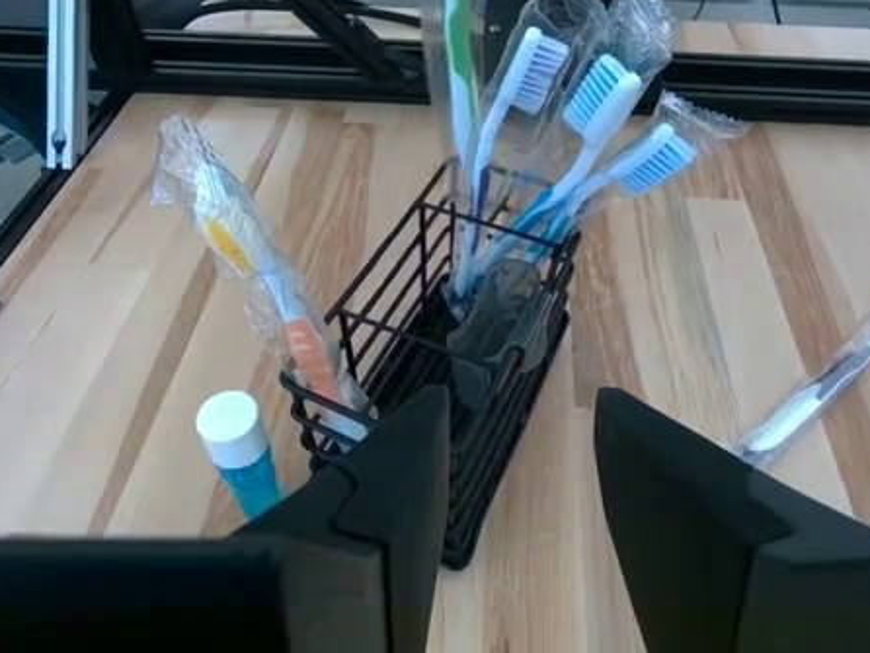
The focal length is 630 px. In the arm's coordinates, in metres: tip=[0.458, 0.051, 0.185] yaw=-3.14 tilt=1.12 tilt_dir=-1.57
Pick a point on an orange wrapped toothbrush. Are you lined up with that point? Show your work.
Orange wrapped toothbrush: pixel (238, 244)
Where the gripper would land if it went straight down: below the picture
Gap right in the picture ≈ -0.069 m
Gap up in the picture ≈ 0.063 m
Picture right, in the arm's axes = (cos(yaw), sin(yaw)) = (cos(-3.14), sin(-3.14)) = (-1.000, -0.002)
Picture up, in the arm's axes = (-sin(yaw), cos(yaw)) = (0.002, -1.000)
Move = gap right × picture right + gap up × picture up = -0.069 × (-1.000, -0.002) + 0.063 × (0.002, -1.000) = (0.069, -0.063) m
New position = tip + move = (0.458, 0.051) + (0.069, -0.063) = (0.527, -0.012) m
Distance to move = √(0.069² + (-0.063)²) = 0.093 m
Lined up (within 0.02 m)? 0.093 ≥ 0.02, so no
